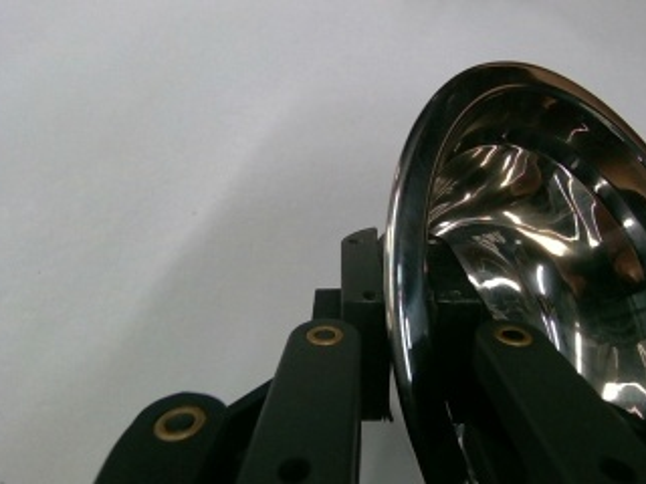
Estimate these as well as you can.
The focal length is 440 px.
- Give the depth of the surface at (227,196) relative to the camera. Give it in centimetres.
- 16 centimetres.
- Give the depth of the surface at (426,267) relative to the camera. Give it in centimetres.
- 8 centimetres.
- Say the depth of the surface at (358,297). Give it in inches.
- 3 inches.
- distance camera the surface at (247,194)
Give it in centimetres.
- 17 centimetres.
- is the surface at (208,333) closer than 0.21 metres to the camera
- Yep.
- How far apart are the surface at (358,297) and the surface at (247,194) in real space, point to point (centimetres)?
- 9 centimetres.
